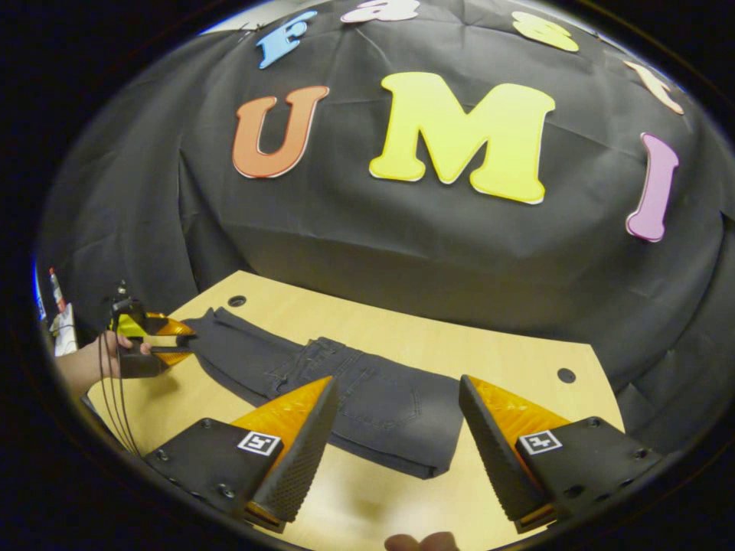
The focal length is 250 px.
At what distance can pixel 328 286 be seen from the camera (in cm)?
70.0

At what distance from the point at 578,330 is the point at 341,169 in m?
0.76

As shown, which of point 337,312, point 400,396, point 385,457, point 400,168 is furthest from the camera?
point 337,312

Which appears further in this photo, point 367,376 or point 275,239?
point 275,239

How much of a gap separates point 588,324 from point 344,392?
0.62m

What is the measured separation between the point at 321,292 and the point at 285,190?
35.1 centimetres

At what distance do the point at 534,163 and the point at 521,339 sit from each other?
484mm

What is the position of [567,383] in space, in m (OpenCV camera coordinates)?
(0.441, 0.278, 0.363)

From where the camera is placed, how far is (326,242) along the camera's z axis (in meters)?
0.62

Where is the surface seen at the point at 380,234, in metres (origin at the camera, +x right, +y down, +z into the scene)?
(0.028, -0.107, 0.558)

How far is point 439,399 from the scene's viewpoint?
1.119ft

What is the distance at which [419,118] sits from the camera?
40.7 cm

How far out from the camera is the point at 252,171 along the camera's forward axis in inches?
24.64

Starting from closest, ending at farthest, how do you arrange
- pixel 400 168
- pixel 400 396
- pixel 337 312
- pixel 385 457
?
pixel 385 457, pixel 400 396, pixel 400 168, pixel 337 312

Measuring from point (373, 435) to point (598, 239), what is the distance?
0.60 meters

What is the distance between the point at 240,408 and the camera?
0.33 metres

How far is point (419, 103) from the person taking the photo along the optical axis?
39.0 centimetres

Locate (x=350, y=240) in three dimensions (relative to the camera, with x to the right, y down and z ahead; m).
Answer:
(-0.043, -0.096, 0.594)

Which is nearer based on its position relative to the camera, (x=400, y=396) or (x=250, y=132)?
(x=400, y=396)

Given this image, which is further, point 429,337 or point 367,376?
point 429,337

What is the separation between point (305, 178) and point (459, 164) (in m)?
0.38

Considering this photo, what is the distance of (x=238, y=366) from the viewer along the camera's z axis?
0.40 metres

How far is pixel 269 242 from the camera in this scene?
71.4cm
